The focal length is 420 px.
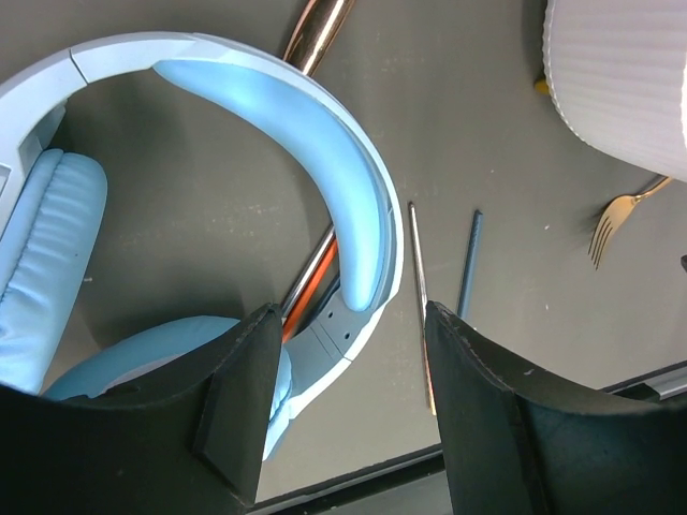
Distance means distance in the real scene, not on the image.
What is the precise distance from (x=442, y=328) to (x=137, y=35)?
0.132 metres

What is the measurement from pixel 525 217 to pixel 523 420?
0.233 meters

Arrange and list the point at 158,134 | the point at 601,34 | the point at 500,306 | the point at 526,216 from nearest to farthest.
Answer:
the point at 601,34 → the point at 158,134 → the point at 526,216 → the point at 500,306

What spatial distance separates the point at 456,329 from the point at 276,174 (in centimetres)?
13.4

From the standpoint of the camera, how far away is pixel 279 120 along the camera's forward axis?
0.163 meters

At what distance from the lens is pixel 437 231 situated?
25.8cm

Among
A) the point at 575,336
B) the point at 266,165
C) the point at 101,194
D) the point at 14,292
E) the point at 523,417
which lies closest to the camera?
the point at 523,417

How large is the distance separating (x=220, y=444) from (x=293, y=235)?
0.156 m

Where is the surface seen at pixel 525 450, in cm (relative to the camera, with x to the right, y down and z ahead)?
(2.7, 2.9, 6.2)

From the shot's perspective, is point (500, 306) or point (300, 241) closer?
point (300, 241)

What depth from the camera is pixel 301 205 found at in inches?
8.87

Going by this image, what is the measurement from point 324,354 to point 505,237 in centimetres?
14.2

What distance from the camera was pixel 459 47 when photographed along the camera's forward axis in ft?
0.686

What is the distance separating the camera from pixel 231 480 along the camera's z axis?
0.091m

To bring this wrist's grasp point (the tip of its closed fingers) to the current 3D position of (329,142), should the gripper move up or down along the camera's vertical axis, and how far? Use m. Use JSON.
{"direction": "up", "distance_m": 0.067}

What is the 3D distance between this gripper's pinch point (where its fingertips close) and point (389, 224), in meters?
0.061

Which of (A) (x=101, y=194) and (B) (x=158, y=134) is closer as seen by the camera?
(A) (x=101, y=194)

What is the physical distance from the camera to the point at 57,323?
127 millimetres

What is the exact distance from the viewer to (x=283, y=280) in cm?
24.4

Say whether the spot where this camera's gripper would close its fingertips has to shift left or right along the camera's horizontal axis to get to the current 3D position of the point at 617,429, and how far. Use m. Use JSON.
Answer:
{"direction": "right", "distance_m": 0.028}

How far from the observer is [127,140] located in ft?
0.613

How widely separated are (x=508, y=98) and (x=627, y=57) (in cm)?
7.6

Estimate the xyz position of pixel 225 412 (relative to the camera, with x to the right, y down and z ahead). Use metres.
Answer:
(-0.026, 0.032, 0.087)

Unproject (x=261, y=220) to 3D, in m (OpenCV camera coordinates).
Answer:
(-0.046, -0.020, 0.223)

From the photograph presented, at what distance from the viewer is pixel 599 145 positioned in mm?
209

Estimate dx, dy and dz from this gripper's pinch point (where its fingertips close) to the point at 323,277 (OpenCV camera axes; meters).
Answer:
(-0.016, -0.008, 0.099)
